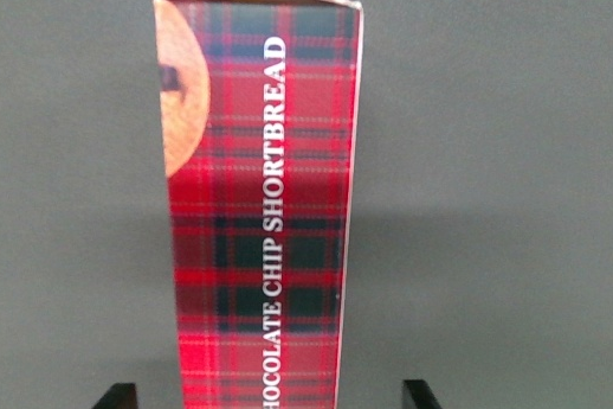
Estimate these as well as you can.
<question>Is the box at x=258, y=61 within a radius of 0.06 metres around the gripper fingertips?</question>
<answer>no</answer>
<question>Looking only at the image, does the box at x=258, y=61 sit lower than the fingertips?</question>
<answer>no</answer>
